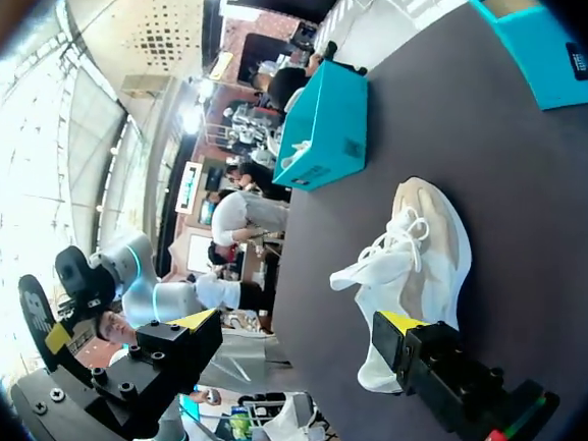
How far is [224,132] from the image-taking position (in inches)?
232.75

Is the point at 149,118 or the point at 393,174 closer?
the point at 393,174

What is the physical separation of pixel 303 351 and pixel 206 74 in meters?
7.051

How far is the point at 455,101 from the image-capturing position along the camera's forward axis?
234 millimetres

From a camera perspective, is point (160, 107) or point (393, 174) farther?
point (160, 107)

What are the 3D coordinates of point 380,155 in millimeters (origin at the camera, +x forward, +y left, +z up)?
(424, -186, 144)

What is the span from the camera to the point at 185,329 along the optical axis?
7.2 cm

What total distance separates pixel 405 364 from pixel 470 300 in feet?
0.685

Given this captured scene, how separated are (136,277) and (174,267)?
6662 millimetres

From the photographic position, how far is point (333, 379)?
40.2 cm

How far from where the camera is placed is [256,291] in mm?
2633

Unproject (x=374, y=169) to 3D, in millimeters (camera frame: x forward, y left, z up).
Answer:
(440, -176, 114)

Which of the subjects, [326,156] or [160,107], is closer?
[326,156]

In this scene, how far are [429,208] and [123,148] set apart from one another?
261.95 inches

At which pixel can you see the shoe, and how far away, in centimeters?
(418, 252), 19.3 centimeters

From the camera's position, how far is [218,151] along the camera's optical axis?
606.3 cm

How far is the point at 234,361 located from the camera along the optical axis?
88.9cm

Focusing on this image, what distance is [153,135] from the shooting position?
488.6 centimetres
